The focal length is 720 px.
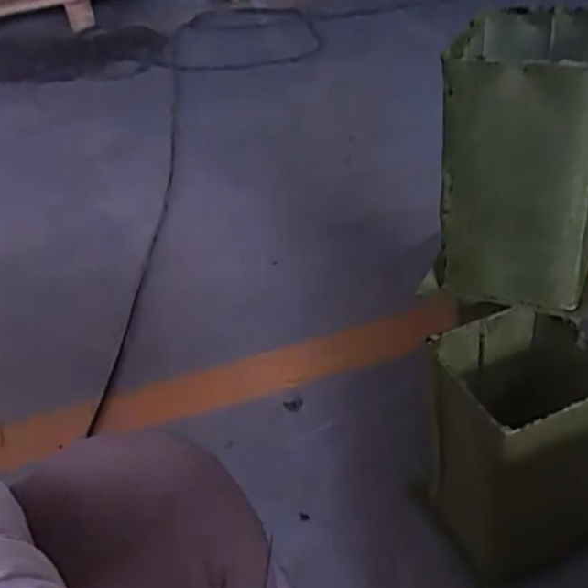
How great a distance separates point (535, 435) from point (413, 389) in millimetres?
304

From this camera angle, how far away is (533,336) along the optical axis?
766 millimetres

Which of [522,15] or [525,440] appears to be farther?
[522,15]

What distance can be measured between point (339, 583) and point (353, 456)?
173 millimetres

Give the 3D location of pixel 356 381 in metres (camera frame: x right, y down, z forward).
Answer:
(0.089, 0.125, 1.022)

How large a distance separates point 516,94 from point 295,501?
53.4 centimetres

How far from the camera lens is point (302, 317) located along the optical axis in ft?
5.233

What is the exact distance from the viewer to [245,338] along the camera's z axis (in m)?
1.637

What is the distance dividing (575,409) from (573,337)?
0.337 feet

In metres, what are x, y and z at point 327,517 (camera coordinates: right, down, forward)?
(0.041, 0.272, 0.867)

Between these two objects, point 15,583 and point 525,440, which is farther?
point 525,440

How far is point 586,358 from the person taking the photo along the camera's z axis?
69.8cm

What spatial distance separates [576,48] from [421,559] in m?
0.556

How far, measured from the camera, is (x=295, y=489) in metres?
0.898

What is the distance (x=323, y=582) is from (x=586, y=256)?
0.453 meters

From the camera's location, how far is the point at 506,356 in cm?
79.6

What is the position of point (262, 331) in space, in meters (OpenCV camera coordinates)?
(-0.071, 0.084, 1.623)

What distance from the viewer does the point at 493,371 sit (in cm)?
81.0

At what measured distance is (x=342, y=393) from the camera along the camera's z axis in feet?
3.296

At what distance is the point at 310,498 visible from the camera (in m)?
0.889

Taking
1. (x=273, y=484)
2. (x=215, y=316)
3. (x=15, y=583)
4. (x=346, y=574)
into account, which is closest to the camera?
(x=15, y=583)

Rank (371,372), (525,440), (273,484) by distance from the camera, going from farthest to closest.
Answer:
(371,372)
(273,484)
(525,440)

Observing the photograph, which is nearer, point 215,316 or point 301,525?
point 301,525
